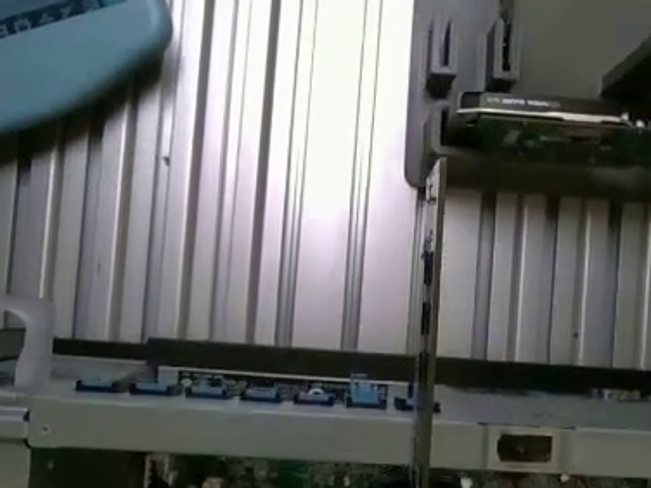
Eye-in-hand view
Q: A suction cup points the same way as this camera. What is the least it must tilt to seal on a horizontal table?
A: 8°
